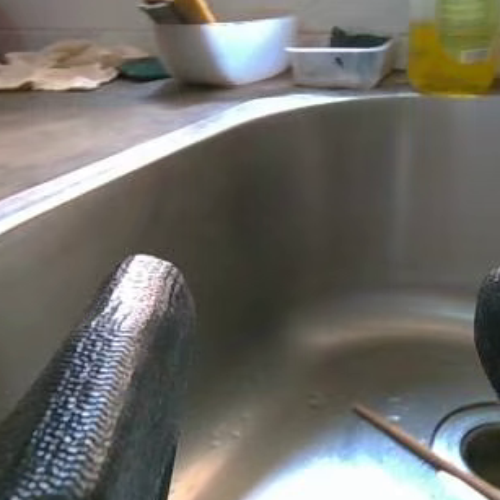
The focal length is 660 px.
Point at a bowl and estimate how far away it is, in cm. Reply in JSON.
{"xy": [243, 51], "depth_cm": 53.5}
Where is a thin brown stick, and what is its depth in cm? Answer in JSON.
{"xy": [373, 417], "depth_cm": 46.0}
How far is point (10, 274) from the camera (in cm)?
29.0
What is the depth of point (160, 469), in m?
0.08
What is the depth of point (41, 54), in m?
0.73
